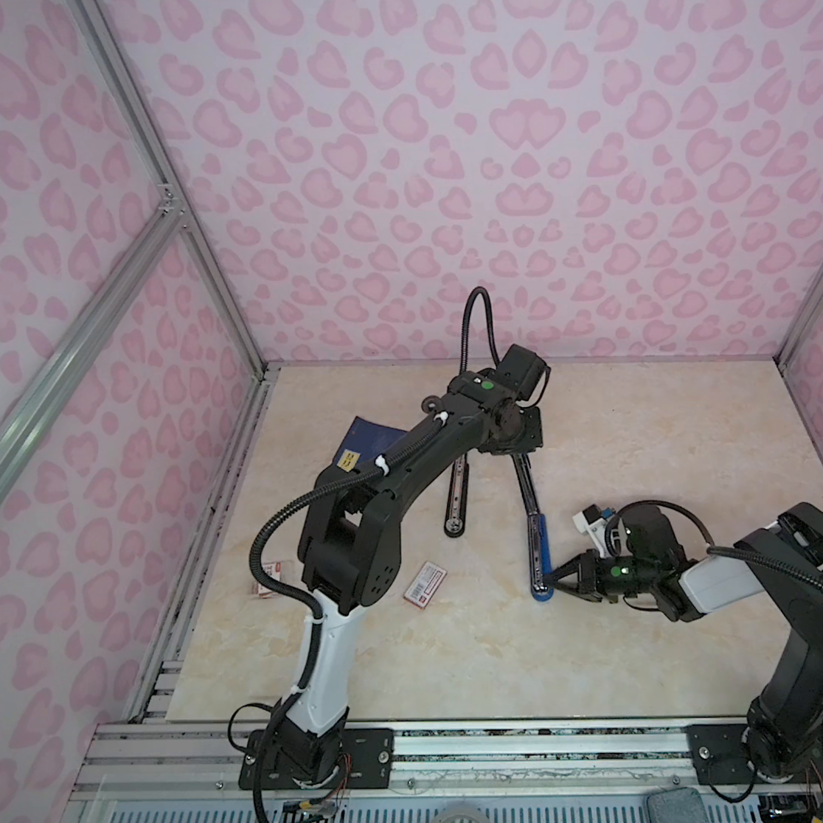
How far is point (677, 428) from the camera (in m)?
1.119
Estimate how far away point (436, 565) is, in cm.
91.9
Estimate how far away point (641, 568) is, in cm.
80.6
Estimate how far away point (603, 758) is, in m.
0.762
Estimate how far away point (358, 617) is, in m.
0.565
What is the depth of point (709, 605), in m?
0.685
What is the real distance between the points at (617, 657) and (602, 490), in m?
0.291
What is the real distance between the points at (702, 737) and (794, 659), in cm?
26.6
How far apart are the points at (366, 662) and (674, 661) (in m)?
0.465
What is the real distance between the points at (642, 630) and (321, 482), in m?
0.579
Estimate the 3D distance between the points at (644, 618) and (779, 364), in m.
0.710
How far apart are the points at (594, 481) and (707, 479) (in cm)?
21.2
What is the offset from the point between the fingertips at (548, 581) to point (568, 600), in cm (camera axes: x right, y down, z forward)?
3.1, 2.6, -1.4
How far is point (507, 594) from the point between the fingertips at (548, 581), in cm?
7.1
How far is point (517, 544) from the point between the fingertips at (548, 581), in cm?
8.9
